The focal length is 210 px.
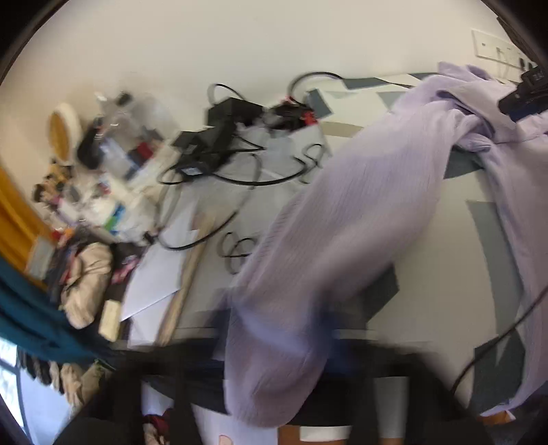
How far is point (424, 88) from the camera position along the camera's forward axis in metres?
0.125

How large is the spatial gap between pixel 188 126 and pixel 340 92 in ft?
1.330

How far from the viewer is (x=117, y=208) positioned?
38.7 centimetres

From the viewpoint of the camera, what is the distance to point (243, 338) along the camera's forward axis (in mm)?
98

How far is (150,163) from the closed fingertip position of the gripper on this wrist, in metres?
0.433

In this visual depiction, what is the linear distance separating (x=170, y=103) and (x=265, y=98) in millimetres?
253

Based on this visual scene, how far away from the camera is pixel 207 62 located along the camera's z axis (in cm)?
35.3

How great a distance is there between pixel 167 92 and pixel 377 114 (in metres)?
0.488

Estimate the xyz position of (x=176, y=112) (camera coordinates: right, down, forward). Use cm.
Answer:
(-26.1, -33.3, 44.9)

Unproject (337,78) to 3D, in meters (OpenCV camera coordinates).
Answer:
(0.145, -0.362, 0.366)

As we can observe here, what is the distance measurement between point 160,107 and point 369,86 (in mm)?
503

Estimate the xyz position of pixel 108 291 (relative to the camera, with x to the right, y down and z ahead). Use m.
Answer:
(-0.414, 0.139, 0.394)

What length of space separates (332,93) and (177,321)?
0.458 m

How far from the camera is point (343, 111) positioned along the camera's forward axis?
280mm

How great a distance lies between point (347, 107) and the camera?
281mm

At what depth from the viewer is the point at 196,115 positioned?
474 millimetres

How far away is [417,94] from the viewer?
0.424 feet

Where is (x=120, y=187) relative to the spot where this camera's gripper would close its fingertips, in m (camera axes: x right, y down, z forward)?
(-0.371, -0.154, 0.271)

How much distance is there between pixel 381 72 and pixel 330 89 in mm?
168

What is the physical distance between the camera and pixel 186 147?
13.10 inches
